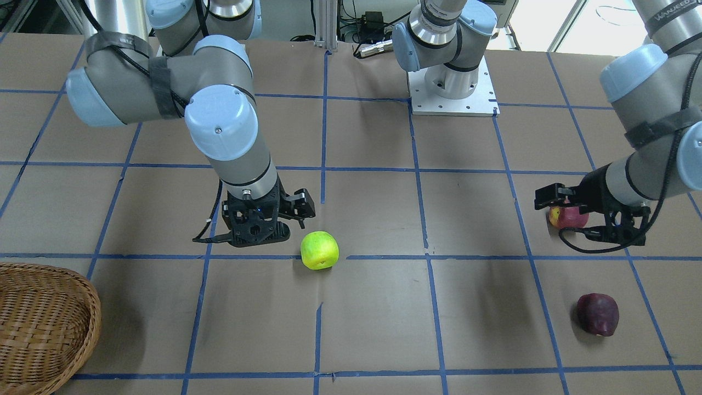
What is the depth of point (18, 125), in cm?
99.1
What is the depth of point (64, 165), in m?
0.942
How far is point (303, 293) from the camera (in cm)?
80.9
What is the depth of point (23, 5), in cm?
229.8
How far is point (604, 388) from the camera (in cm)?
74.6
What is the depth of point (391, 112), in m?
1.082
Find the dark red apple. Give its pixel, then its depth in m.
(599, 313), 0.751 m
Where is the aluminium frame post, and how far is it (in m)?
(325, 11), 1.088 m
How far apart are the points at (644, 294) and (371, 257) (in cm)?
60.7
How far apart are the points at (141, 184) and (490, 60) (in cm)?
106.2
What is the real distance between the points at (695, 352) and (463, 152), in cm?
64.5
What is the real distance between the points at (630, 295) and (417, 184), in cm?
53.0
